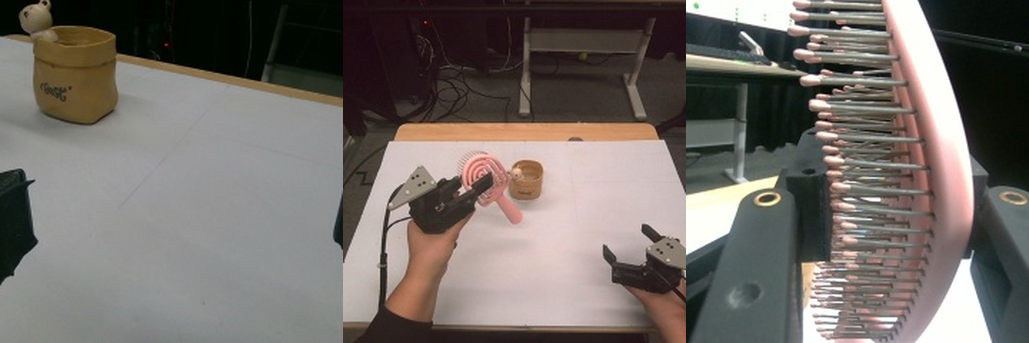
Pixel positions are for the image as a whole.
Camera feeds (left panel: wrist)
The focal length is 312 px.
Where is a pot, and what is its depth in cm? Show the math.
Position in the image: (74, 76)
Endpoints: (33, 68), (115, 52)
Size in pixels = √((115 - 33)² + (68 - 52)²) = 84 px
Real size ≈ 7.8 cm
Depth = focal length × real size / size in pixels = 312 × 7.8 / 84 = 29.0 cm
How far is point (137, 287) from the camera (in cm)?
16.6
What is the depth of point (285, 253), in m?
0.19
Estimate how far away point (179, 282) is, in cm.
17.0
